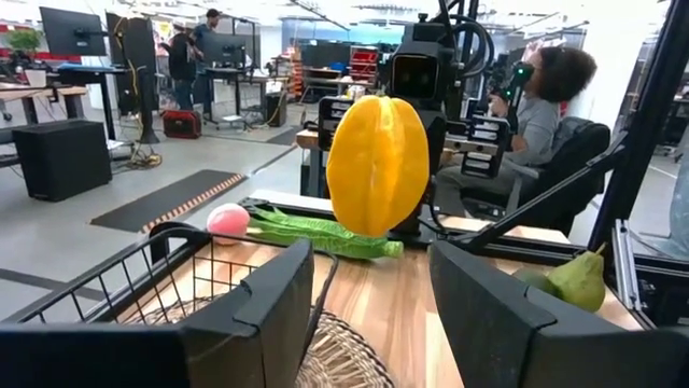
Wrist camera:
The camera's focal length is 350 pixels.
Project the fingertip-to-star fruit at (376, 162) vector onto the approach axis: how long is it (mm)?
Answer:
64 mm along the approach axis.
